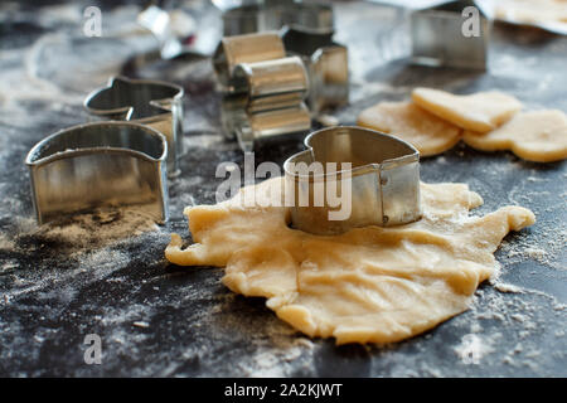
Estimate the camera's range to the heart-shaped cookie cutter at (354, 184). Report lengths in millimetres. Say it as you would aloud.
four hundred millimetres
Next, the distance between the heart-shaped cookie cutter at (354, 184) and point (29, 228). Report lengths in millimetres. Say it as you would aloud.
one hundred thirty-three millimetres
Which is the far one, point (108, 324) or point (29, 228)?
point (29, 228)
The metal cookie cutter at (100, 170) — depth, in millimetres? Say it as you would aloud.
four hundred forty-five millimetres
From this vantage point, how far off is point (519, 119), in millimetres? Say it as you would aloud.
five hundred two millimetres
